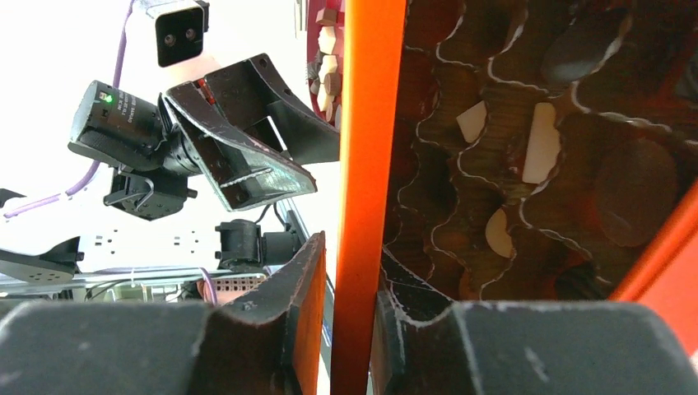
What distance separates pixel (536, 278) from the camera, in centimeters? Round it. It's 16 centimeters away.
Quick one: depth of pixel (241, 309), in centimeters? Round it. Maybe 7 centimeters.
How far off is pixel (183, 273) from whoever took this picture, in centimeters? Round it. Somewhere near 96 centimeters.
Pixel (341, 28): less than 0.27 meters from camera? nope
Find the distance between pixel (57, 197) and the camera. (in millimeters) Pixel (57, 197) sits about 400 millimeters away.
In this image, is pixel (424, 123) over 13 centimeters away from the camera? yep
